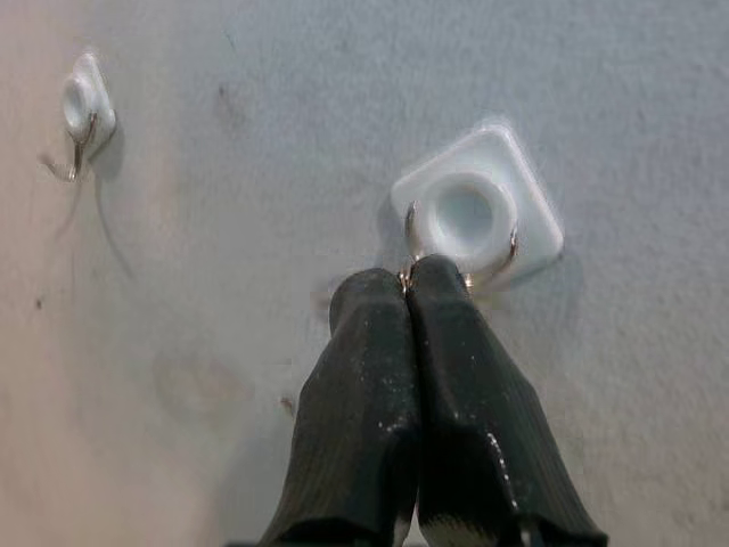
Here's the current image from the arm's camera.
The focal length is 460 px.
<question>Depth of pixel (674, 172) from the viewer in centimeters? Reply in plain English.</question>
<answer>The photo places pixel (674, 172) at a depth of 10cm.</answer>
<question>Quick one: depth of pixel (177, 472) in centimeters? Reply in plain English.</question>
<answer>The range from the camera to pixel (177, 472) is 26cm.</answer>
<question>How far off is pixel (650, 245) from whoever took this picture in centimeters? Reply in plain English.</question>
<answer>As far as I can tell, pixel (650, 245) is 11cm from the camera.</answer>
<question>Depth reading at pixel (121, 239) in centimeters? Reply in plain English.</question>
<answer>The distance between the lens and pixel (121, 239) is 25cm.</answer>
